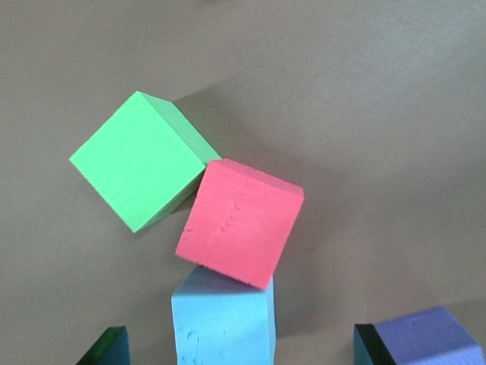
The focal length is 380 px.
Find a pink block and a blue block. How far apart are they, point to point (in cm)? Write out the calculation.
Pink block: pixel (246, 210), depth ≈ 22.7 cm
Blue block: pixel (428, 341), depth ≈ 24.5 cm
Difference in the image plane ≈ 14.5 cm
Depth difference = 24.5 − 22.7 = 1.8 cm
Distance = √(difference in the image plane² + depth difference²) = √(14.5² + 1.8²) = 14.6 cm
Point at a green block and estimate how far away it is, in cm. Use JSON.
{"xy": [144, 160], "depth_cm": 22.6}
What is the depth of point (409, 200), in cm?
27.5
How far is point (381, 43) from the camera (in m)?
0.26
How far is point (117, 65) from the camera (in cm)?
28.1
